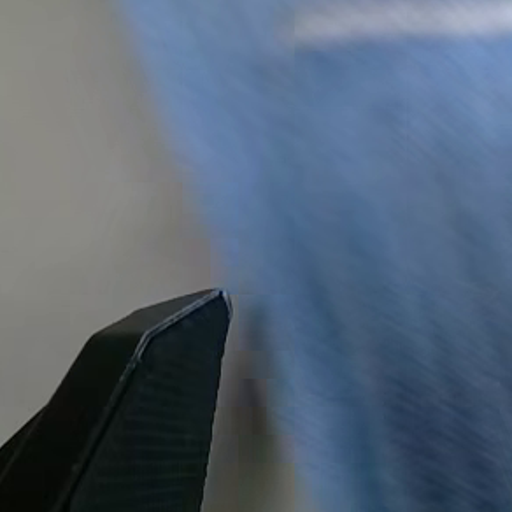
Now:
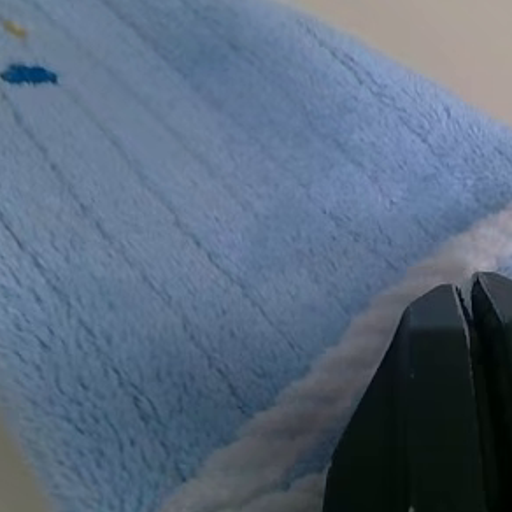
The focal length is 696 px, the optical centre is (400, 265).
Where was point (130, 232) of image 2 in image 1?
[235, 14]
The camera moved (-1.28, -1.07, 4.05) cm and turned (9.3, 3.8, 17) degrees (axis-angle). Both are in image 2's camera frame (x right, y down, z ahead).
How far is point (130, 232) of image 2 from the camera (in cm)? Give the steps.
Match in image 1: (235, 14)
Lens distortion: small
Corrected for the turn = (235, 14) rotated by (-9.3, -3.8, -17) degrees = (144, 194)
Disparity in y = 194 - 232 = -38 px
Pixels from centre = 194 - 265 = -71 px
Depth = (focal length * move down - pixels from centre * move ahead) / disparity = (696 * (-1.07) - (-71) * 4.05) / (-38) = (-744.72 - (-287.55)) / (-38) = -457.17 / (-38) = 12.0 cm
